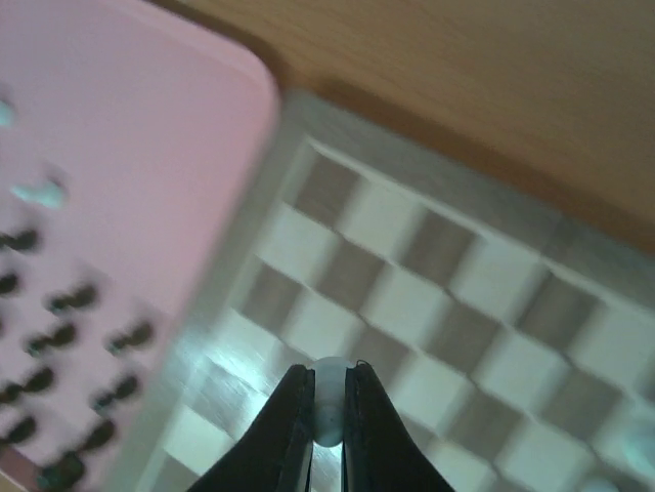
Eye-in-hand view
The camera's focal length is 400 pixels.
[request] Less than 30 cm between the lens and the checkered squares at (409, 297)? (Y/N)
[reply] Y
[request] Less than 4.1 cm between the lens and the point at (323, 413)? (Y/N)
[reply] N
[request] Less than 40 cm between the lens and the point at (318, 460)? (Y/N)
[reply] Y
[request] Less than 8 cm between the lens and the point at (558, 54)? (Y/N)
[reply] N
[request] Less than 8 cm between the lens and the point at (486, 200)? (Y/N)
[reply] N
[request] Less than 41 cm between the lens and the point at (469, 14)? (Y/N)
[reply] Y
